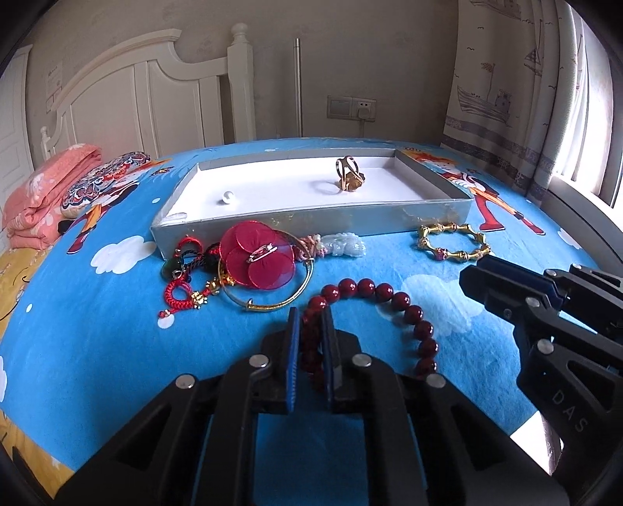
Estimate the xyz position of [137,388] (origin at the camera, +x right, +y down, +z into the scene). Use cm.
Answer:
(-9.6, 7.3, 9.2)

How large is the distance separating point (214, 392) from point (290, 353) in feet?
0.10

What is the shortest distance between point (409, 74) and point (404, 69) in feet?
0.08

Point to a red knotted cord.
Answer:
[179,292]

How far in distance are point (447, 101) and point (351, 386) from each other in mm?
1007

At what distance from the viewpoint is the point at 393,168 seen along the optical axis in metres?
0.33

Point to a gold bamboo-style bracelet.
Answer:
(451,255)

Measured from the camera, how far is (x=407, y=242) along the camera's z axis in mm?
194

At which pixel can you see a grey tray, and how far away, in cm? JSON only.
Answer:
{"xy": [311, 222], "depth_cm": 17.7}

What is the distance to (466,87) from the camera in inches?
16.86

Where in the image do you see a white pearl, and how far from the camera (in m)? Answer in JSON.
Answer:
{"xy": [227, 197], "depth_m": 0.238}

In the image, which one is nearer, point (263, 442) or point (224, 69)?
point (263, 442)

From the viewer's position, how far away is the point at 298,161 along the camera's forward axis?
1.009ft

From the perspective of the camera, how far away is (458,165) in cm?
41.9

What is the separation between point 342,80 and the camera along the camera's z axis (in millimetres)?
674

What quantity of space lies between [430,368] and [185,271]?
0.17m

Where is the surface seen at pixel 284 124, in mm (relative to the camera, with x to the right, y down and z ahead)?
(-98, -486, 788)

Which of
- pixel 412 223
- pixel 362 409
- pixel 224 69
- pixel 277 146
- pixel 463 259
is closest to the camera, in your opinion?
pixel 362 409

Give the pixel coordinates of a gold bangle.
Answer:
(272, 306)

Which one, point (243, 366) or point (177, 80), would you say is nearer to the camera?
point (243, 366)

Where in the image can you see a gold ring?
(348, 177)

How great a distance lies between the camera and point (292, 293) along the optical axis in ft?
0.50

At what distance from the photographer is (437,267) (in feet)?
0.55
